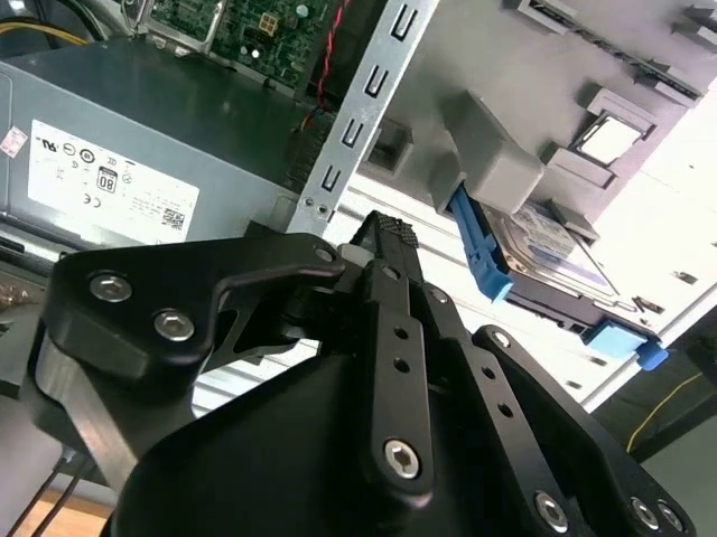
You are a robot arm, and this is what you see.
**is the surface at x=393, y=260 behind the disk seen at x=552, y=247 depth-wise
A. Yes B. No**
B.

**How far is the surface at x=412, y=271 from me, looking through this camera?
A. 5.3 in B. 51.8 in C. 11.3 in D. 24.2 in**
A.

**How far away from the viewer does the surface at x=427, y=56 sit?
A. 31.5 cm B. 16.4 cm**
A.

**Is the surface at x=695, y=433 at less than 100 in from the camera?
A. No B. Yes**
B.

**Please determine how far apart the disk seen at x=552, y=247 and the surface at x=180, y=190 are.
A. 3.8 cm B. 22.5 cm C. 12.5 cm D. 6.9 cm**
B.

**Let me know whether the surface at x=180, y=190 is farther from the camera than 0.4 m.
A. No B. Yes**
A.

